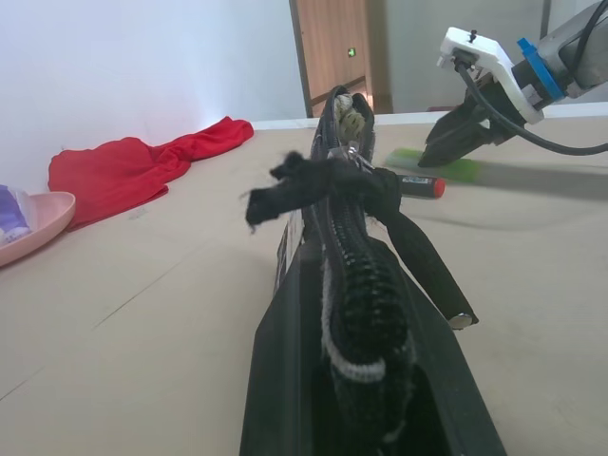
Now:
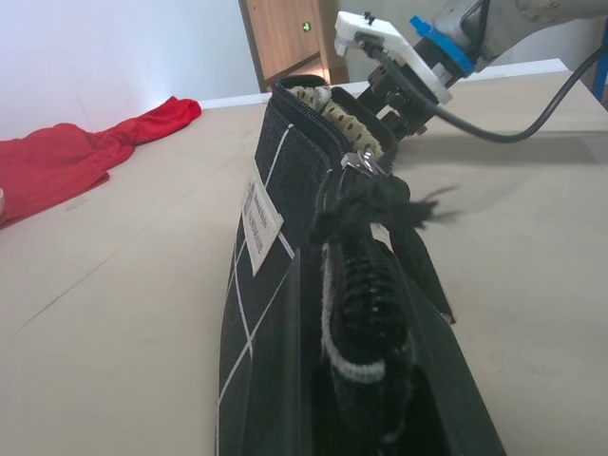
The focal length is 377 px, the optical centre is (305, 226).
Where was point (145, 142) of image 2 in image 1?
[201, 159]
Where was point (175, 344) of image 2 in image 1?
[235, 354]
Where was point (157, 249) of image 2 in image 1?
[215, 262]
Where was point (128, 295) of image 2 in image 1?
[190, 304]
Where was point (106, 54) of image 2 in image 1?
[171, 75]
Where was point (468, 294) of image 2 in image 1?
[523, 332]
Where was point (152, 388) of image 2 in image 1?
[215, 393]
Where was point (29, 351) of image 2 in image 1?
[102, 348]
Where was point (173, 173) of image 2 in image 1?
[228, 190]
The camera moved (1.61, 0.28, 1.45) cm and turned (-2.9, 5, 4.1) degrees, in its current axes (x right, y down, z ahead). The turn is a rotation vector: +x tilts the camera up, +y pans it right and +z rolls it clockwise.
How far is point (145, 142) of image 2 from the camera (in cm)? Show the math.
In image 1: (201, 159)
Lens distortion: small
With the camera's turn undone = (201, 159) rotated by (2.9, -5, -4.1) degrees = (158, 146)
Parallax in x = 158 − 145 = 13 px
Pixels from centre = 158 − 305 = -147 px
Depth = (focal length × move right − pixels from centre × move ahead) ÷ parallax = (377 × 1.61 − (-147) × 1.45) ÷ 13 = (606.97 − (-213.15)) ÷ 13 = 820.12 ÷ 13 = 63.1 cm
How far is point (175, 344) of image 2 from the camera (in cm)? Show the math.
In image 1: (235, 354)
Lens distortion: small
With the camera's turn undone = (235, 354) rotated by (2.9, -5, -4.1) degrees = (211, 341)
Parallax in x = 211 − 175 = 36 px
Pixels from centre = 211 − 305 = -94 px
Depth = (focal length × move right − pixels from centre × move ahead) ÷ parallax = (377 × 1.61 − (-94) × 1.45) ÷ 36 = (606.97 − (-136.3)) ÷ 36 = 743.27 ÷ 36 = 20.6 cm
